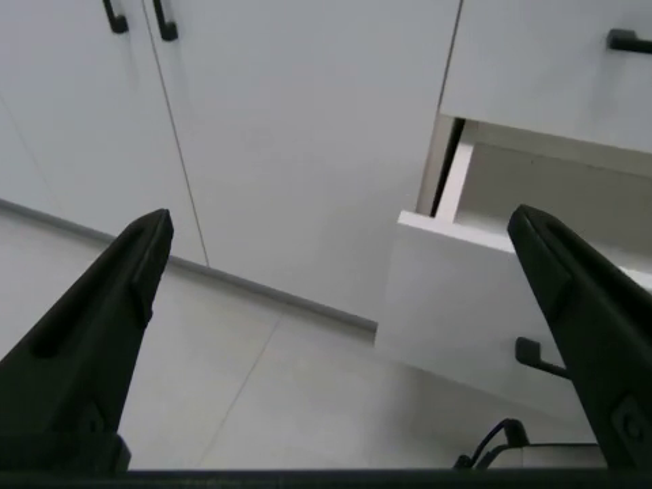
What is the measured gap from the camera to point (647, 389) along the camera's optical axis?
8.0cm

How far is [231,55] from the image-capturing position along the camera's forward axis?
56.2cm

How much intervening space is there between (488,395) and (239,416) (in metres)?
0.46

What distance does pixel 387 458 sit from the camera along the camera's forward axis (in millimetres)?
740

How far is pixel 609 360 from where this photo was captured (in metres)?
0.09

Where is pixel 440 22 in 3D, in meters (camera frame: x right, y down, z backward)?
(0.117, -0.226, -0.455)

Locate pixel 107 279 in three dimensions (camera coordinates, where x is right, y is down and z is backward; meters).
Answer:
(-0.049, 0.008, -0.097)

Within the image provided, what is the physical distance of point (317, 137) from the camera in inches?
23.52

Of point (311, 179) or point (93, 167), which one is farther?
point (93, 167)

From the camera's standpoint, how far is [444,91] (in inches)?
19.62

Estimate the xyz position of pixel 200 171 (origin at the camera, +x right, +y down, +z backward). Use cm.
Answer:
(-20.7, -11.8, -71.9)

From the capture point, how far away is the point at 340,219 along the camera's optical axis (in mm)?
676

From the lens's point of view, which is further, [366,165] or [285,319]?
[285,319]

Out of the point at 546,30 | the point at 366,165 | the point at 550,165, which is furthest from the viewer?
the point at 550,165

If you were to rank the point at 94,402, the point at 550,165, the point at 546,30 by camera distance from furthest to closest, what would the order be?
the point at 550,165
the point at 546,30
the point at 94,402

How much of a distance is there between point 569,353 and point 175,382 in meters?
0.83

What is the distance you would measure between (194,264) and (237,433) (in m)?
0.38

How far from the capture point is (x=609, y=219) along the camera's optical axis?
2.132 feet

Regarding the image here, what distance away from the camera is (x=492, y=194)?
0.68 metres

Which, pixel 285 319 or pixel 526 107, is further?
pixel 285 319

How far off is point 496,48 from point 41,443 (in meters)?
0.50

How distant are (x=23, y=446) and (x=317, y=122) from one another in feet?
1.82

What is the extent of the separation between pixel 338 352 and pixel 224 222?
13.35 inches
